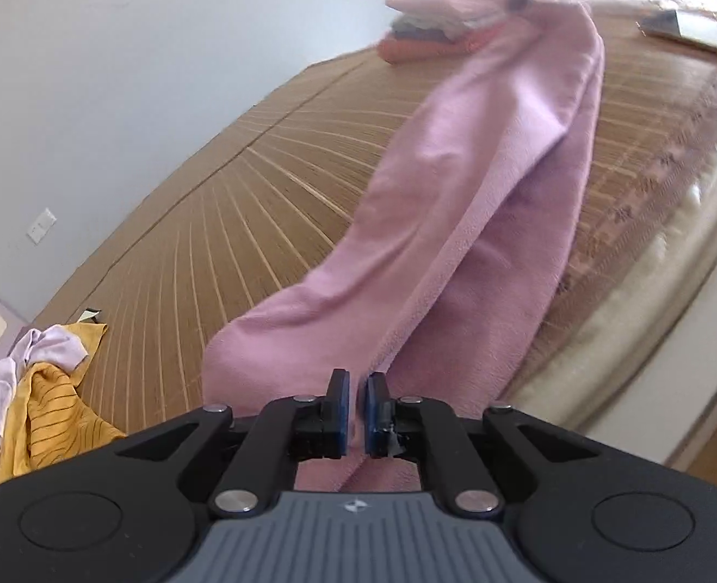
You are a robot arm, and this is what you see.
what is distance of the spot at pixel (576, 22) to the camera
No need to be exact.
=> Around 0.34 m.
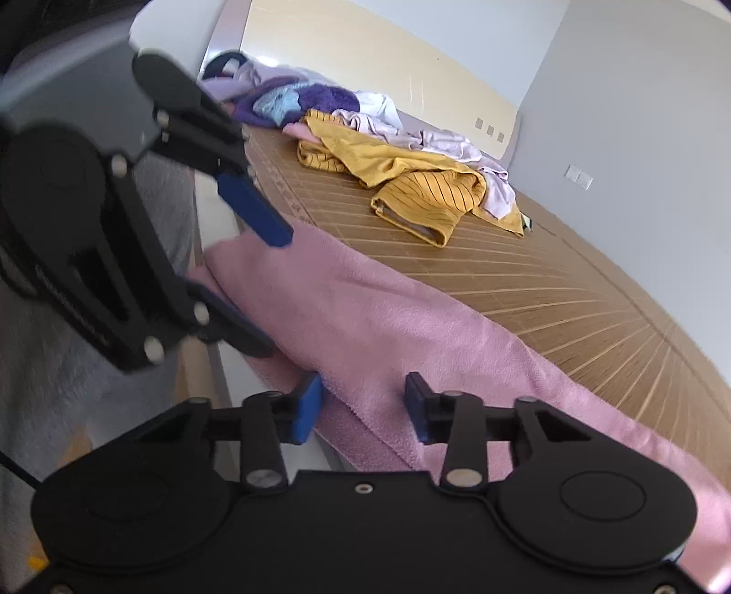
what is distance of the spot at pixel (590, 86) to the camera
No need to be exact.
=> Around 1.38 m.
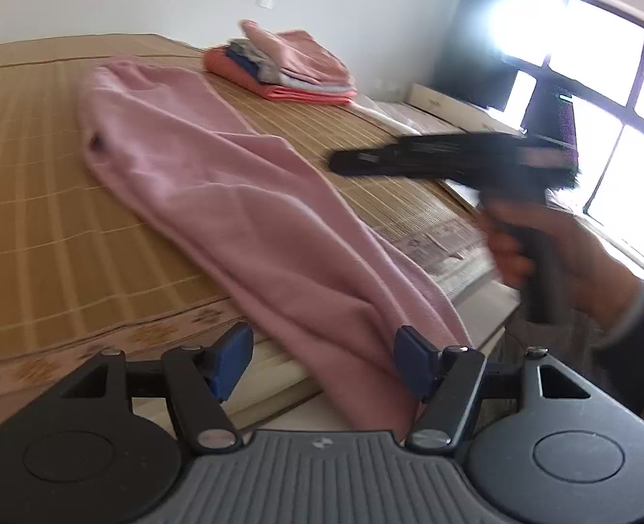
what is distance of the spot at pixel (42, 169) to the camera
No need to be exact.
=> Around 0.23 m.
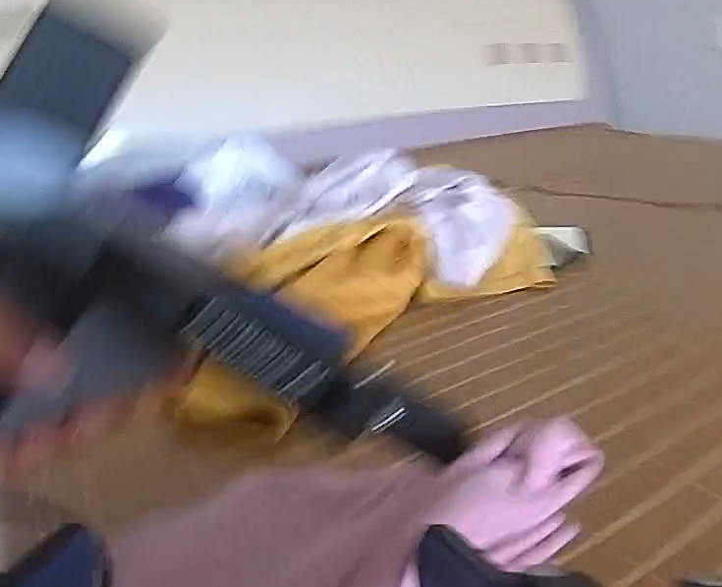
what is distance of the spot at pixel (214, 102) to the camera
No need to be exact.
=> Around 1.54 m.
